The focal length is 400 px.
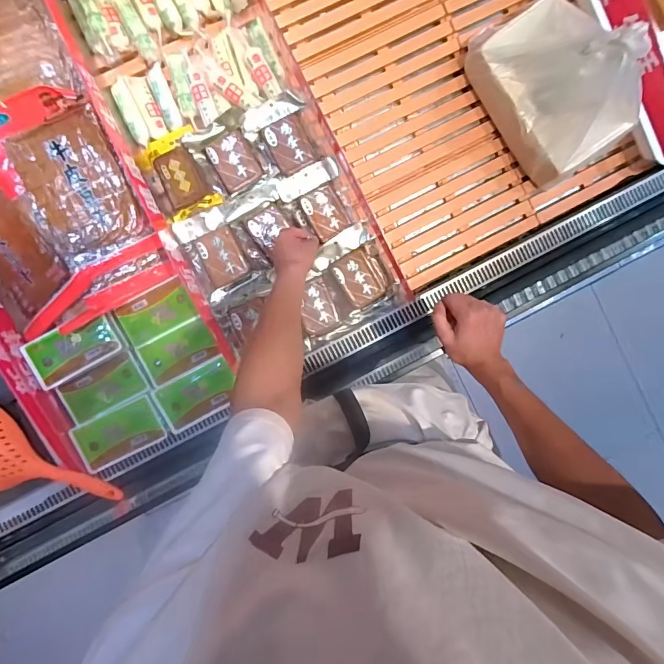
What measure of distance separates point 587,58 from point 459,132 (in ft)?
0.832

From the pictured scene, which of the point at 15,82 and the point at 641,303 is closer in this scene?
the point at 15,82

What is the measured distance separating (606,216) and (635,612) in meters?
0.798

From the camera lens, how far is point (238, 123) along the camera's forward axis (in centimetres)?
73.1

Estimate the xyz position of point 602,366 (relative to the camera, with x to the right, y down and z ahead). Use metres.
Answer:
(1.112, 0.134, 1.626)

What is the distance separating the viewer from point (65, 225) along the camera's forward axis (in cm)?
68.5

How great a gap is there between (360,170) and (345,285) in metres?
0.265

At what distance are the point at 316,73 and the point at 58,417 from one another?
80.9 cm

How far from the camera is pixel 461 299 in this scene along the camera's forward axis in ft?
1.895

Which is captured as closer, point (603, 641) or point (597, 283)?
point (603, 641)

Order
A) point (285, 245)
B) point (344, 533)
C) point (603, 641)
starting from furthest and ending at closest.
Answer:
point (285, 245) > point (344, 533) > point (603, 641)

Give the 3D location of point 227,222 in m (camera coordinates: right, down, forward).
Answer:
(-0.195, -0.209, 0.749)

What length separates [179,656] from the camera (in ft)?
0.650

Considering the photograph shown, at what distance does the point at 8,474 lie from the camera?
71.3 centimetres

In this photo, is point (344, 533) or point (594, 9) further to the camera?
point (594, 9)

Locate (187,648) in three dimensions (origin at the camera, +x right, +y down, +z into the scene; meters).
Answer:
(-0.067, 0.146, 0.201)

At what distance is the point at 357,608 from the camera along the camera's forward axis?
205 millimetres

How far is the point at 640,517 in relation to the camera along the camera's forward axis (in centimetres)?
40.9

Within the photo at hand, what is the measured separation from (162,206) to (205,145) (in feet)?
0.475

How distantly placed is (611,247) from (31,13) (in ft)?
3.678

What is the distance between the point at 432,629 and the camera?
0.622 ft

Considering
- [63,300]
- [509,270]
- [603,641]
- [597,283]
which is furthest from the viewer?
[597,283]

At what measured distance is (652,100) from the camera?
722 millimetres
